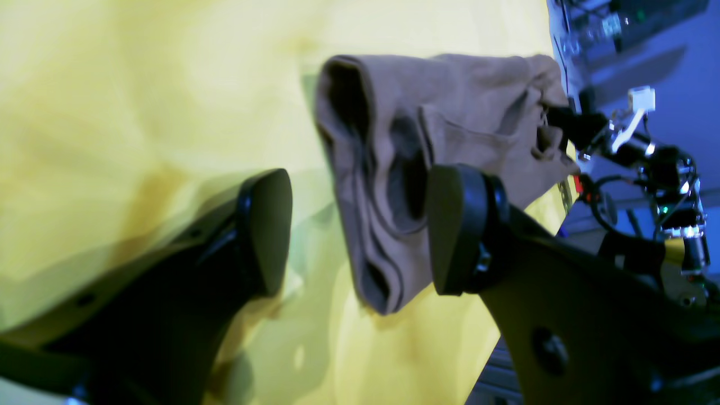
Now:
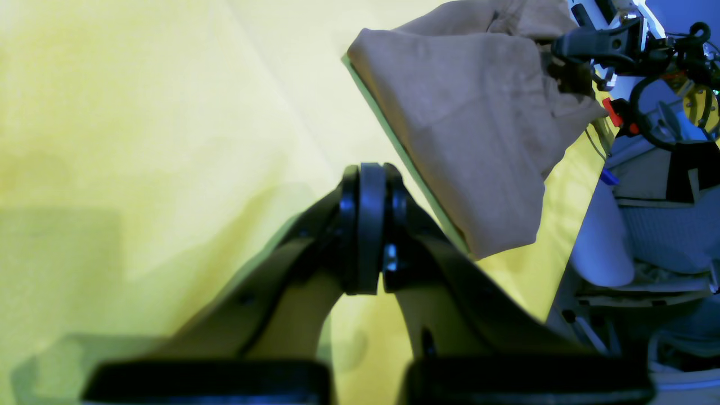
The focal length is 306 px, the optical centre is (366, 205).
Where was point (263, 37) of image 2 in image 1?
out of view
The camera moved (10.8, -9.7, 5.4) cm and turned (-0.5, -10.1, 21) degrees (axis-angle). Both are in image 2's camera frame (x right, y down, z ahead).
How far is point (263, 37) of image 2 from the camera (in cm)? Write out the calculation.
Same point in image 1: out of view, so can't triangulate
Depth: about 16.6 cm
